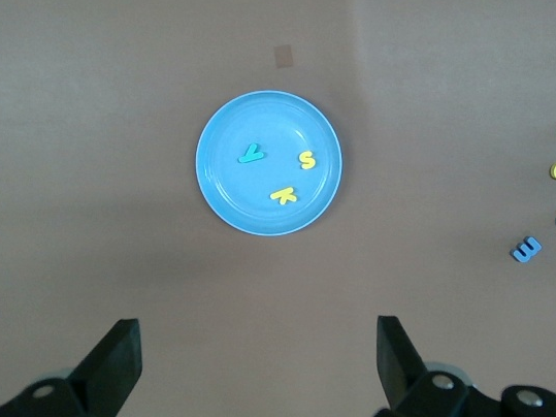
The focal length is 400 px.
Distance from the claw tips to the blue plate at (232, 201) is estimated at 40.7 cm.
